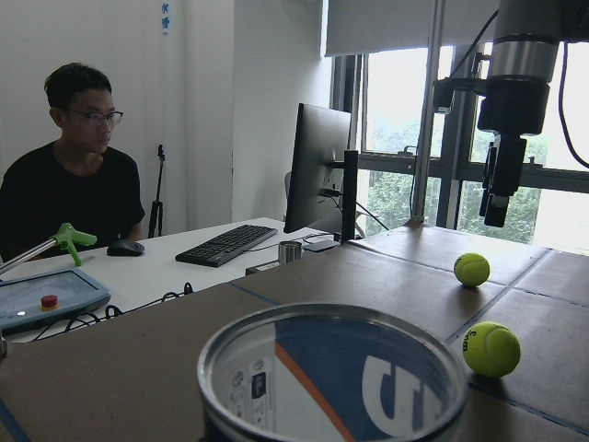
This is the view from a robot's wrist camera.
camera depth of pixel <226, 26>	92 in.
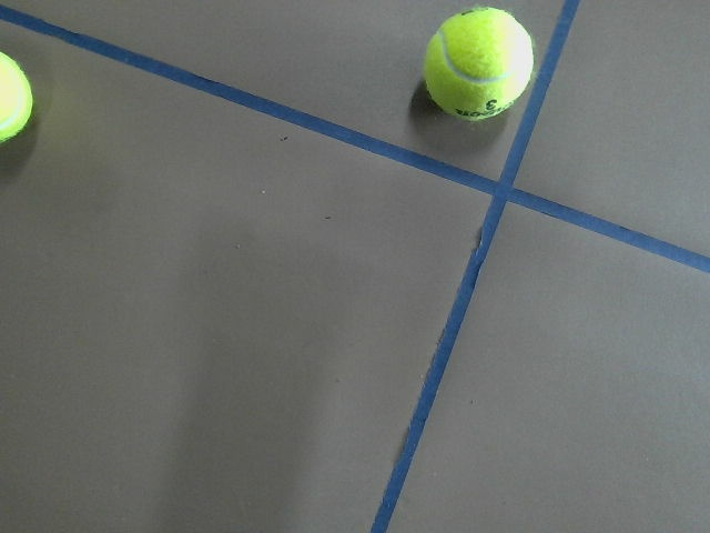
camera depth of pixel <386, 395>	14 in.
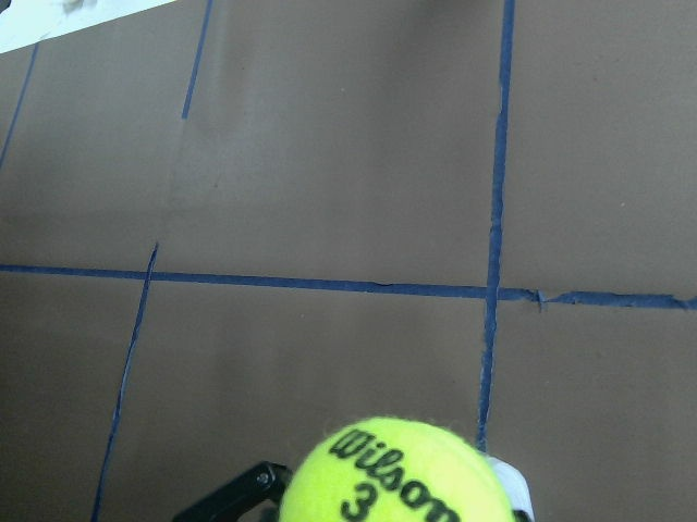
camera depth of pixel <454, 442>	5 in.
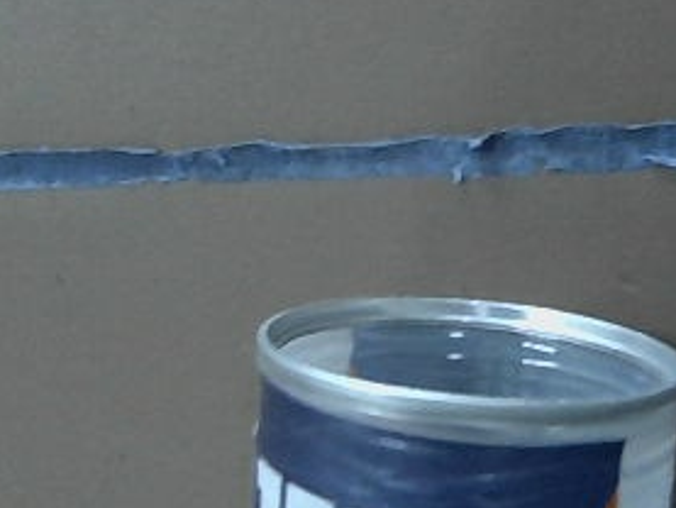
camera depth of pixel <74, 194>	10 in.
